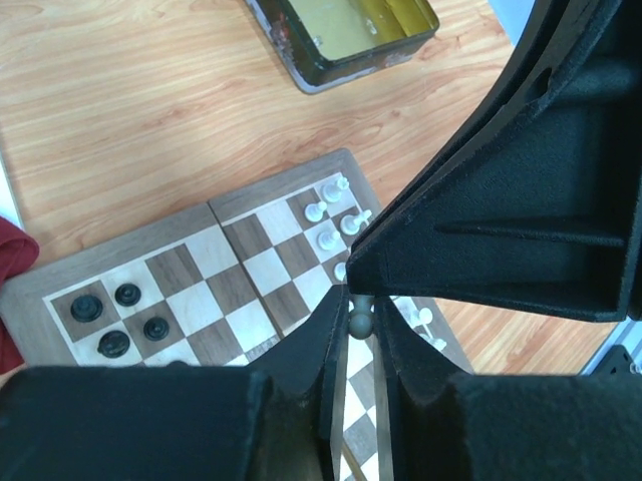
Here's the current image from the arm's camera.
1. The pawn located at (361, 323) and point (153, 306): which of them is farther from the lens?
The more distant is point (153, 306).
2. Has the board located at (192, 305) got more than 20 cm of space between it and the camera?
yes
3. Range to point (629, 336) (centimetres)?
I'd estimate 53.2 cm.
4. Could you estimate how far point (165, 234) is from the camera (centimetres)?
Roughly 32.4 cm.
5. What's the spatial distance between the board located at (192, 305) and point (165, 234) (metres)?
Roughly 0.054 m.
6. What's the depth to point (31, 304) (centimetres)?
Looks like 28.4 cm.
